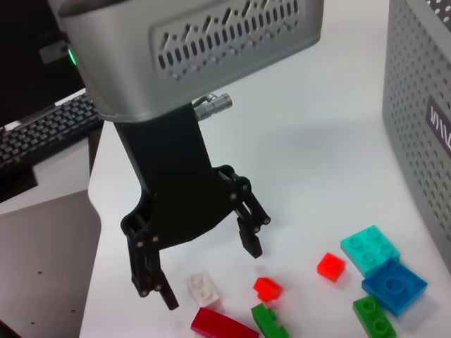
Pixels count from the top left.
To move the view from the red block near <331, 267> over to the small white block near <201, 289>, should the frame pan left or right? Left.
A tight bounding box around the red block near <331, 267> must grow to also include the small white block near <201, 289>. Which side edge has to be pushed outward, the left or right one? Left.
